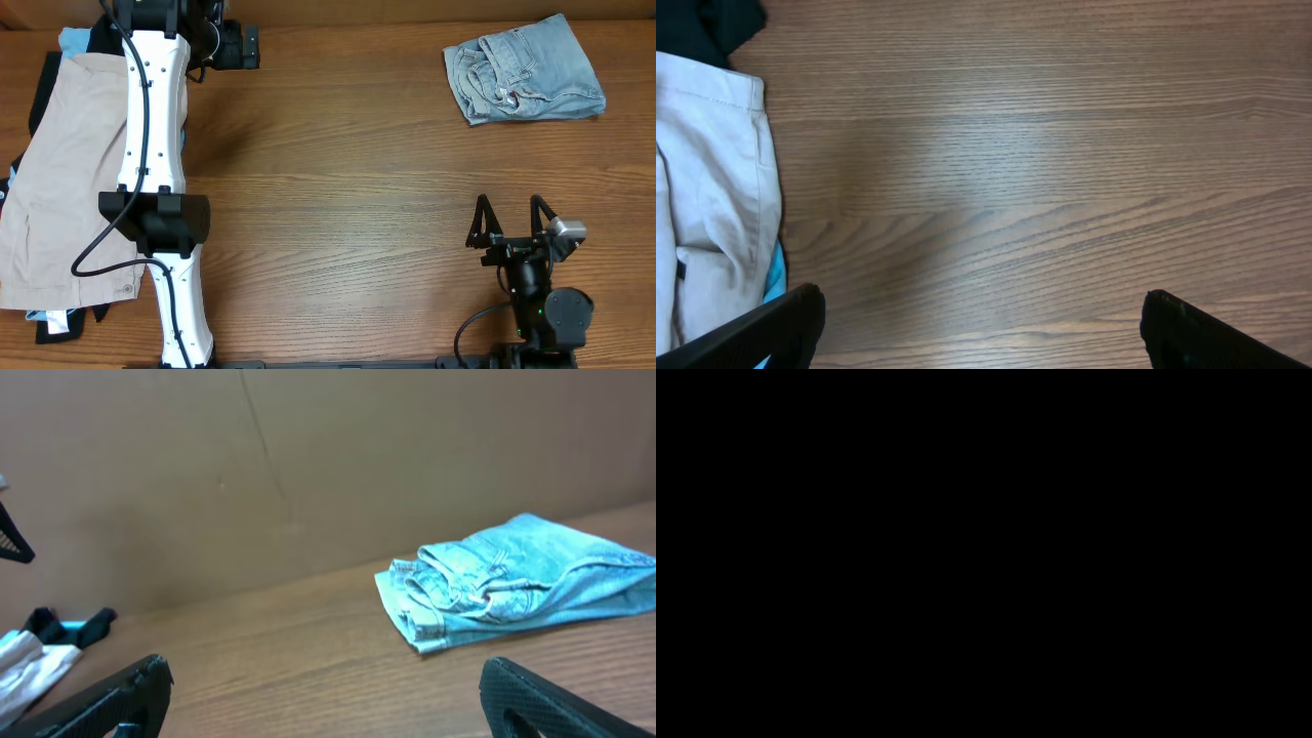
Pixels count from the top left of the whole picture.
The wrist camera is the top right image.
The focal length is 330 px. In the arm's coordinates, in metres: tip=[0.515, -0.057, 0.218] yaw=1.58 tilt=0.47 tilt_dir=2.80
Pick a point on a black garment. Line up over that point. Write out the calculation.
Black garment: at (708, 24)
Going straight down, the gripper lands at: (943, 218)
Gap right in the picture ≈ -0.188 m
Gap up in the picture ≈ 0.157 m
Picture right, in the arm's axes = (cos(yaw), sin(yaw)) = (cos(1.58), sin(1.58)) = (-0.009, 1.000)
Picture up, in the arm's axes = (-sin(yaw), cos(yaw)) = (-1.000, -0.009)
Move = gap right * picture right + gap up * picture up = -0.188 * (-0.009, 1.000) + 0.157 * (-1.000, -0.009) = (-0.155, -0.189) m
Goal = tip + move = (0.515, -0.057) + (-0.155, -0.189) = (0.360, -0.246) m
Distance to move = sqrt((-0.155)^2 + (-0.189)^2) = 0.244 m
Lined up before moving (within 0.02 m)? 0.244 >= 0.02, so no
